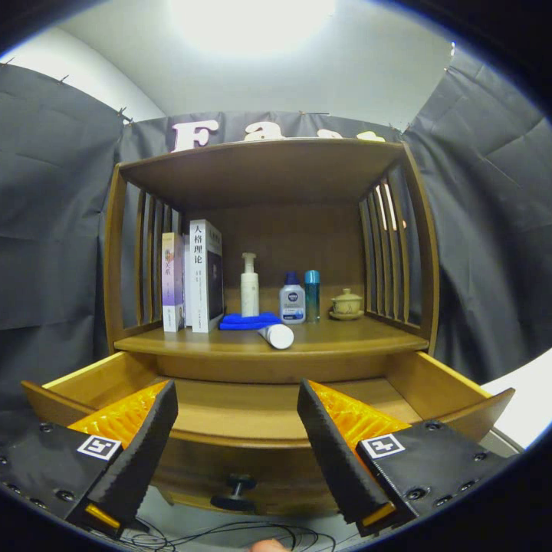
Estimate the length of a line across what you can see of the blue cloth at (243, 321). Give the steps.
True size ≈ 13.2 cm
Edges: (220, 322), (279, 320)
Size in pixels = sqrt((279 - 220)^2 + (322 - 320)^2) = 59 px
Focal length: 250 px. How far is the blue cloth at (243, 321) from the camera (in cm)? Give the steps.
Depth = focal length * true size / size in pixels = 250 * 13.2 / 59 = 55.9 cm
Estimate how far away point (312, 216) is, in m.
0.69
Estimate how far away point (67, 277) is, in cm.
81.2
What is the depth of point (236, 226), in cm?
72.0
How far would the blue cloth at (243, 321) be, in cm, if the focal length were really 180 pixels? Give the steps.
Depth = focal length * true size / size in pixels = 180 * 13.2 / 59 = 40.3 cm
